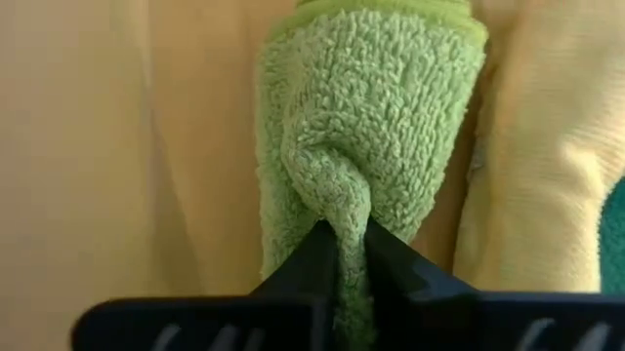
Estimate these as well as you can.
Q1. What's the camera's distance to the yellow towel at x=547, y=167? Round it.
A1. Around 4 inches.

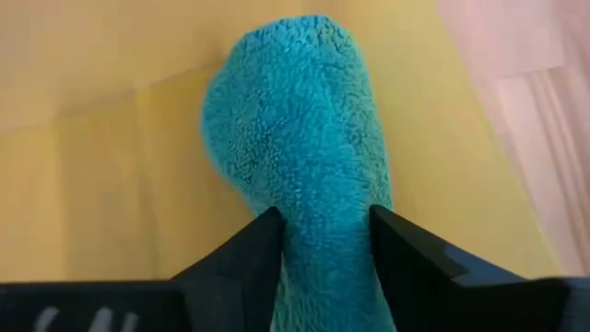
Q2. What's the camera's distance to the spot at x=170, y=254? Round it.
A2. Around 5 inches.

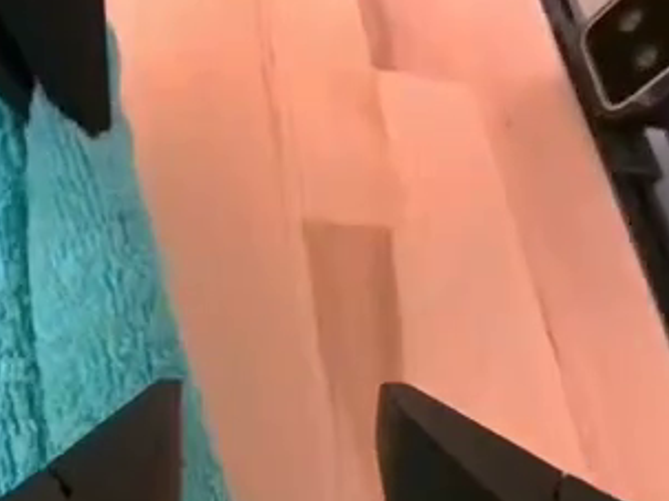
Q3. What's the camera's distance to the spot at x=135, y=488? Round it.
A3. Around 3 inches.

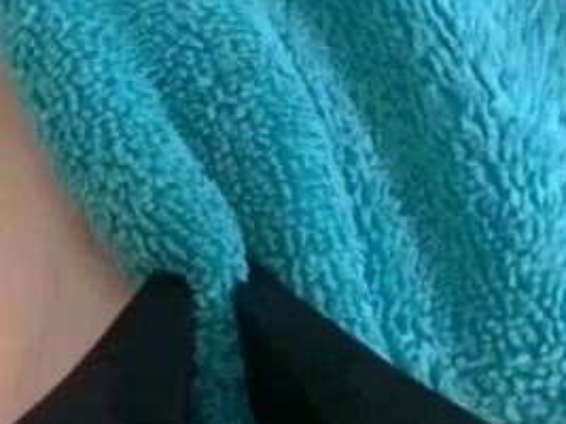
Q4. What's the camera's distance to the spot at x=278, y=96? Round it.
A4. Around 4 inches.

